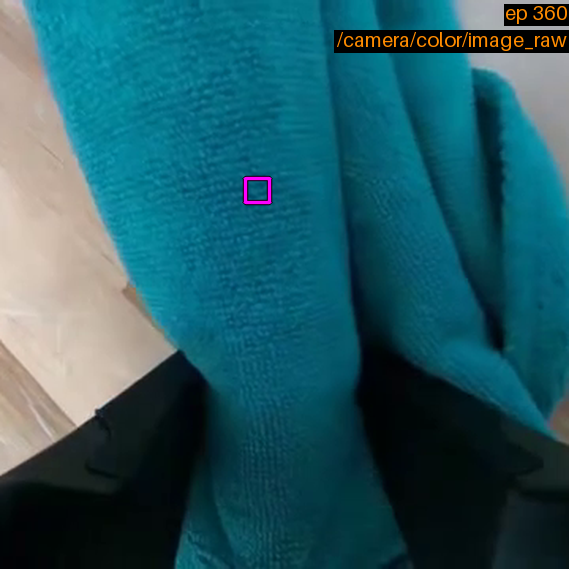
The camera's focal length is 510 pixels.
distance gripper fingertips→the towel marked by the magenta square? 1.8 inches
